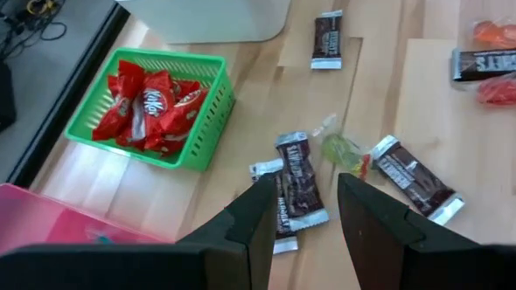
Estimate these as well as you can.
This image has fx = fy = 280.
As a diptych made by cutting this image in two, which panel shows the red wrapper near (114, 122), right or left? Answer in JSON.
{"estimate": "left"}
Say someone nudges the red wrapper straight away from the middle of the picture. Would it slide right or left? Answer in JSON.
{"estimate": "left"}
